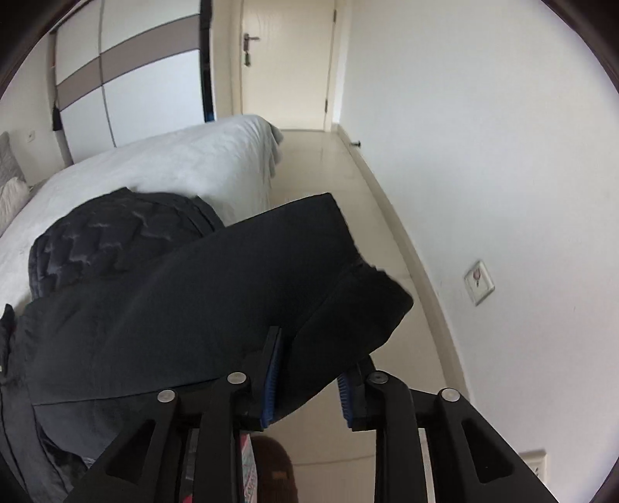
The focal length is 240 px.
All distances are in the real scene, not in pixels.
The estimated distance from point (305, 107) to point (454, 255) is 2154mm.
Seen from the camera, point (375, 206) lies at a depth of 1298mm.
The z-distance from the camera to point (184, 91) is 1272mm.
Measured from the camera, point (454, 255) is 682mm away.
Seen from the camera, point (421, 228) lies at a depth of 890mm.
The distance between the lens and point (424, 251) is 871mm.
The camera is separated from point (305, 107) by 2019mm.
Measured from the camera, point (390, 388) is 69mm away.
